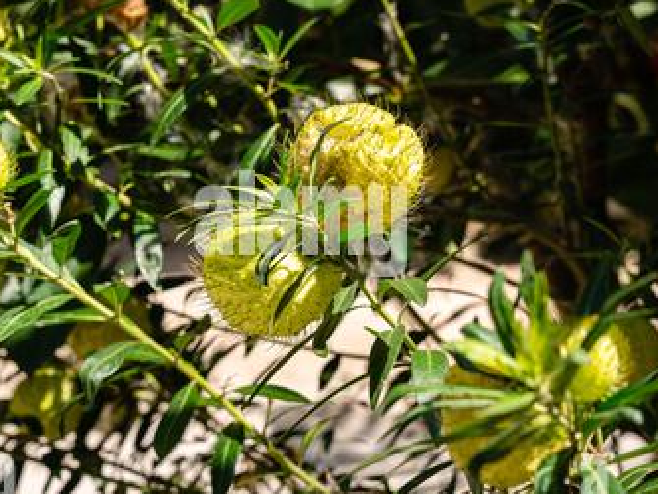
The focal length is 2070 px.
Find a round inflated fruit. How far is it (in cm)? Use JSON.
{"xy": [362, 155], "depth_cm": 91.7}
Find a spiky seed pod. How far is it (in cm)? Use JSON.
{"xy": [271, 295], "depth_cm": 93.3}
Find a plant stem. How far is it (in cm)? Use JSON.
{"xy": [182, 368], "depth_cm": 106.1}
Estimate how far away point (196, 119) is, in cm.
127.7
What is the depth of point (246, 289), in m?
0.935
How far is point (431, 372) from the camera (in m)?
0.928
